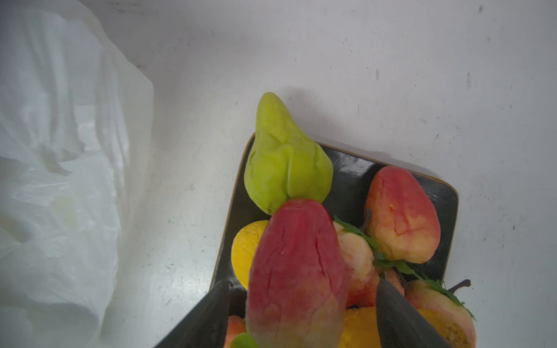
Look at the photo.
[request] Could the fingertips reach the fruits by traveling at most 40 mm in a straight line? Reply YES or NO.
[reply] NO.
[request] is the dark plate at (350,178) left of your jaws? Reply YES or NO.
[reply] NO.
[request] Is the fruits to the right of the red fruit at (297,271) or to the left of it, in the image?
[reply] right
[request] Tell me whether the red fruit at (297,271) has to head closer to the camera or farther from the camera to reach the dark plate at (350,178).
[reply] farther
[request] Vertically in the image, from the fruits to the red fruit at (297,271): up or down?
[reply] down
